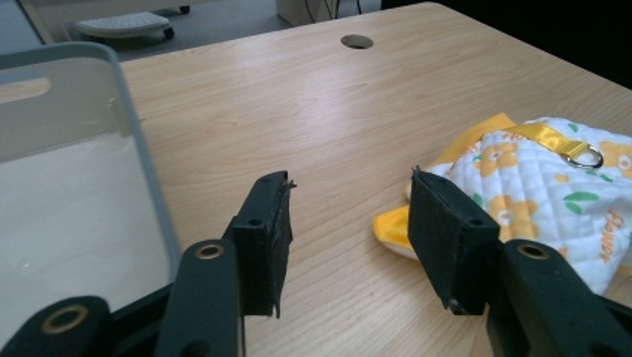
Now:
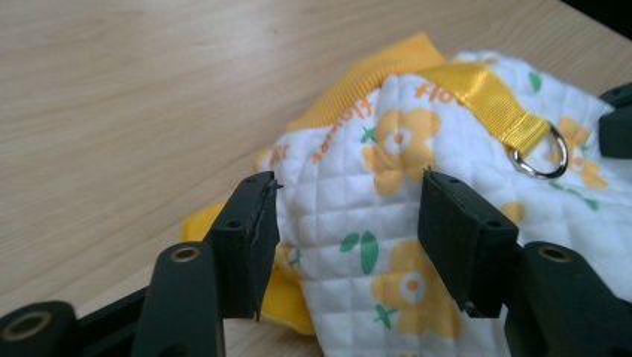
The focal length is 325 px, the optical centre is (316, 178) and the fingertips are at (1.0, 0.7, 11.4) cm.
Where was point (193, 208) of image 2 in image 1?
[368, 211]
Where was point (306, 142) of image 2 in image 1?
[442, 169]
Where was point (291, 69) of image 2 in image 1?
[413, 134]
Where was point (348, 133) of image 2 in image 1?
[465, 159]
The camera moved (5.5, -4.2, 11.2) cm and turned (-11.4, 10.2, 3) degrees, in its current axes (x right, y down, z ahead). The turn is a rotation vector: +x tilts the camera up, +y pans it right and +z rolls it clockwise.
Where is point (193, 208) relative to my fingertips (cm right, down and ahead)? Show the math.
In image 1: (368, 211)
Lens distortion: small
With the camera's turn undone = (368, 211) rotated by (11.4, -10.2, -3) degrees = (309, 145)
Parallax in x = 309 − 193 = 116 px
Pixels from centre = 309 − 316 = -7 px
Depth = (focal length × move right − pixels from centre × move ahead) ÷ parallax = (325 × 5.5 − (-7) × 11.2) ÷ 116 = (1787.5 − (-78.4)) ÷ 116 = 1865.9 ÷ 116 = 16.1 cm
Right of the camera = (x − centre x) × depth ÷ focal length = (193 − 316) × 16.1 ÷ 325 = -6.1 cm
Down from the camera = (y − centre y) × depth ÷ focal length = (208 − 178) × 16.1 ÷ 325 = 1.5 cm
From the fingertips = (right, down, depth) − fingertips = (-6.1, 1.5, 16.1) − (1.0, 0.7, 11.4) = (-7.1, 0.8, 4.7) cm
If I closed now, would that point be between the fingertips? no
